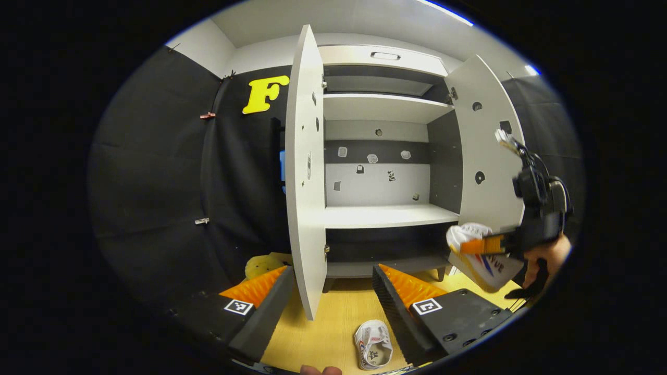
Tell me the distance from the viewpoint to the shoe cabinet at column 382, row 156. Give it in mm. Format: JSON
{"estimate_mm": 717}
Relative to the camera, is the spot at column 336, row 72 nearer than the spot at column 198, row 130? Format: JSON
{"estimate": true}
